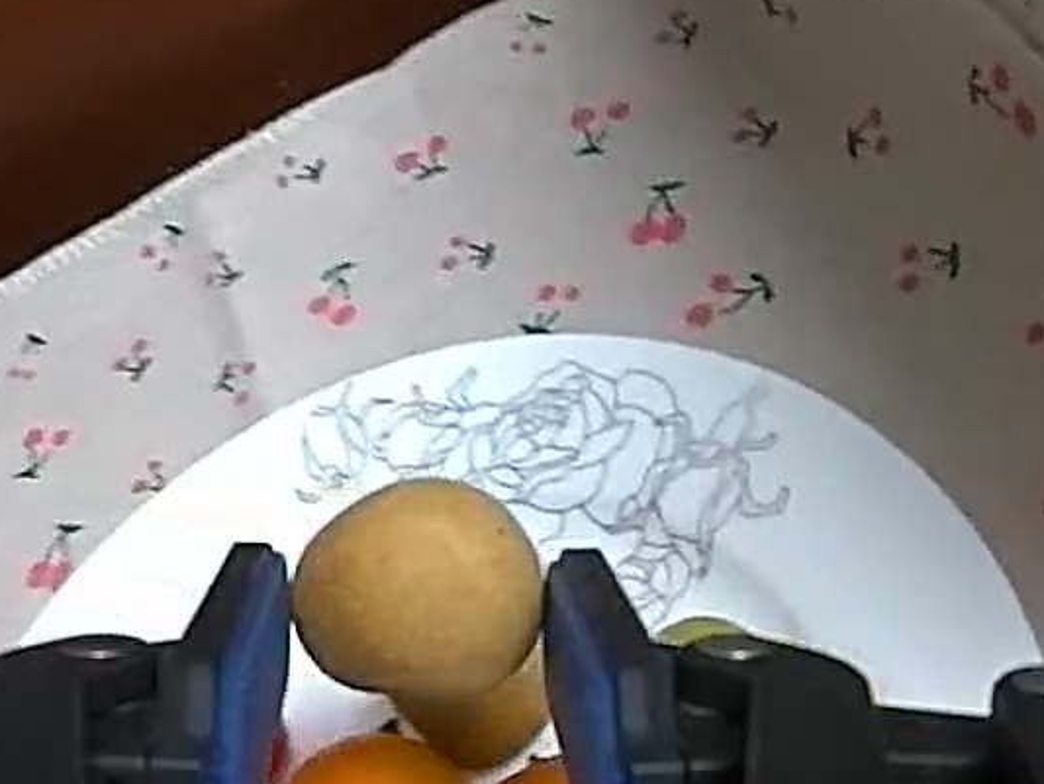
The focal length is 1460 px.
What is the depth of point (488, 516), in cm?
14.6
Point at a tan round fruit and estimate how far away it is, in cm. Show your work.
Location: (422, 598)
Opposite edges: (323, 671), (518, 525)
Span in the image = √((518 - 323)² + (671 - 525)²) = 244 px
True span ≈ 2.5 cm
Depth = focal length · true span / span in the image = 1460 · 2.5 / 244 = 15.0 cm
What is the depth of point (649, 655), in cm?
10.9
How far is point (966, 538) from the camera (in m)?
0.208
